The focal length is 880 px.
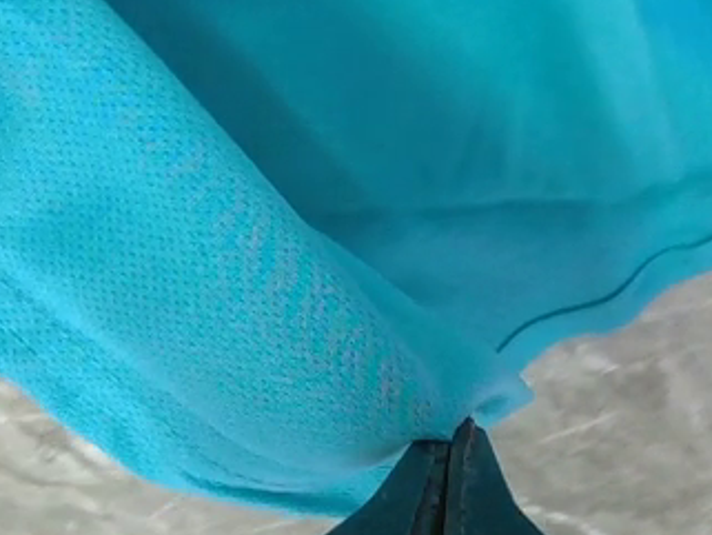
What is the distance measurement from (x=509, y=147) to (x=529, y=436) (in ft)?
0.382

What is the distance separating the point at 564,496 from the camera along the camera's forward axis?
30.9cm

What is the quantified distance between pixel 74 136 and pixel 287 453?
0.214 feet

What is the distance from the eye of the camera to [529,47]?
20.0 cm

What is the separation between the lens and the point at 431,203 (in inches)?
8.75

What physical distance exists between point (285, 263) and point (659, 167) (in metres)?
0.121

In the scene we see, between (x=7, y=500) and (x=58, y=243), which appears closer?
(x=58, y=243)

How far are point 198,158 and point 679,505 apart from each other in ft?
0.824

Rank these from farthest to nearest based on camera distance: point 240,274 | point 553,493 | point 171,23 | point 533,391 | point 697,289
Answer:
1. point 553,493
2. point 533,391
3. point 697,289
4. point 171,23
5. point 240,274

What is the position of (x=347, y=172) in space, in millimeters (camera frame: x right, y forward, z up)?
(-2, 218, 23)

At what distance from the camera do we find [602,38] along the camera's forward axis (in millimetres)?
197

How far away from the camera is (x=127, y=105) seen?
0.155m

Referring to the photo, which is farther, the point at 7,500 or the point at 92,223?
the point at 7,500

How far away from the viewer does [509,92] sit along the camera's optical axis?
0.677ft

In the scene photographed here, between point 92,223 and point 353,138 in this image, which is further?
point 353,138

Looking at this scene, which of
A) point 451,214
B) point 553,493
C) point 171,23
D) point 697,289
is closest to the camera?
point 171,23

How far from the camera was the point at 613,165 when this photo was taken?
8.54 inches

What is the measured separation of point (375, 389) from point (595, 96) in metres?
0.104

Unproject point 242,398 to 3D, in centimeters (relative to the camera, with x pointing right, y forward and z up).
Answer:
(-1.9, 14.9, -2.2)

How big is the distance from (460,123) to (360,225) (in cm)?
3.7

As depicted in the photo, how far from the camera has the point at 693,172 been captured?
0.725ft

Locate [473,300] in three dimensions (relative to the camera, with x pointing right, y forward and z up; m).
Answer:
(0.033, 0.239, -0.009)

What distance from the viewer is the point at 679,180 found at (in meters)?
0.222
